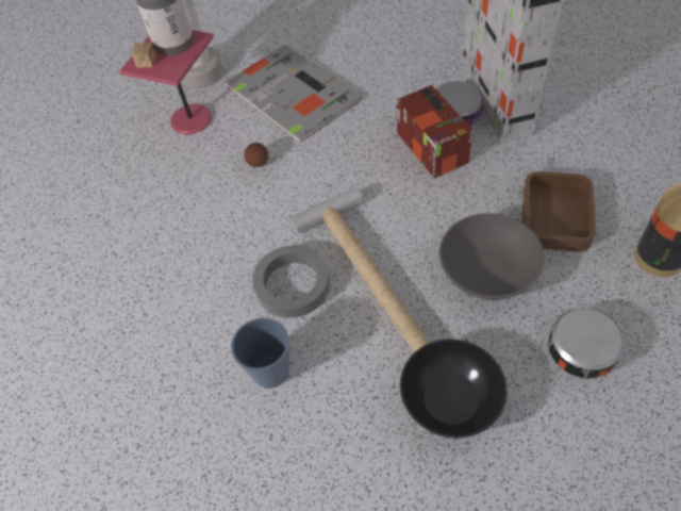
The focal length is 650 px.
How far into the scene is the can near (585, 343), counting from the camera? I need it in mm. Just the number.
792
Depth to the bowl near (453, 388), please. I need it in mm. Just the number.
805
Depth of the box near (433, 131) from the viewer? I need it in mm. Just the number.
963
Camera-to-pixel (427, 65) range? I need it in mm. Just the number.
1162
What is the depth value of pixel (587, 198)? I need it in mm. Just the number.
940
